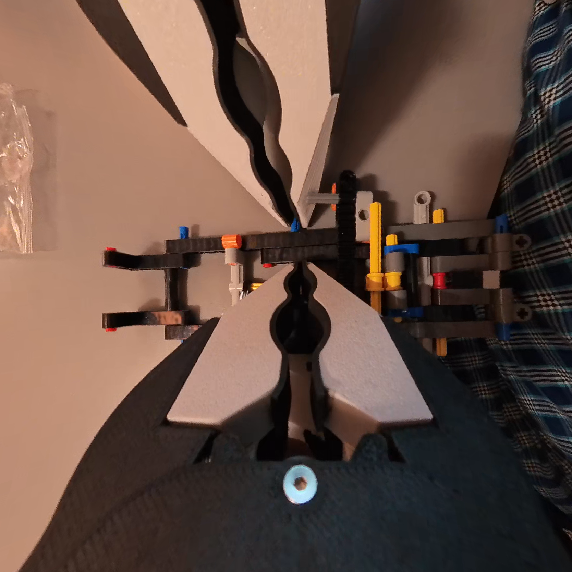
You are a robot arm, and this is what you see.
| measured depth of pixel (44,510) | 7 inches |
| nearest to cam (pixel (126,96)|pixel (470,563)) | pixel (470,563) |
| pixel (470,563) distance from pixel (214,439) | 2 inches |
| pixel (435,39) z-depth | 6 inches |
